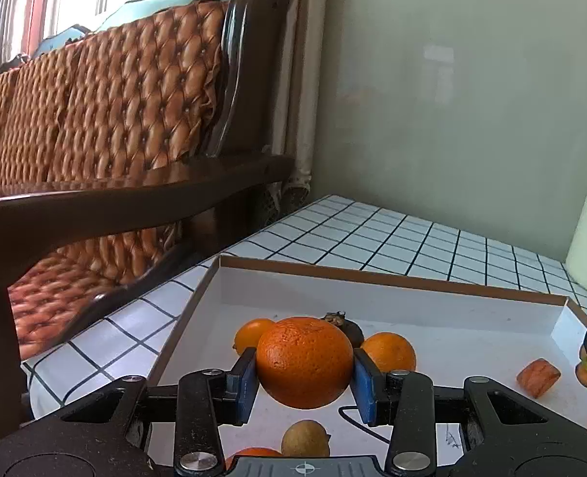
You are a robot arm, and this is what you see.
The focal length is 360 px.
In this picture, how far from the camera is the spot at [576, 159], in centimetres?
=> About 45.7cm from the camera.
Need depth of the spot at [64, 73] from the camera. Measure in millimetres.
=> Maybe 736mm.
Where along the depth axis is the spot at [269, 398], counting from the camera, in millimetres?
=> Depth: 212mm.
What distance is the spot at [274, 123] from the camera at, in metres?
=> Close to 0.645m.
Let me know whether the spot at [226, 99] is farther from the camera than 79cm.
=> No
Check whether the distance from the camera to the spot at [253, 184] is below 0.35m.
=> No
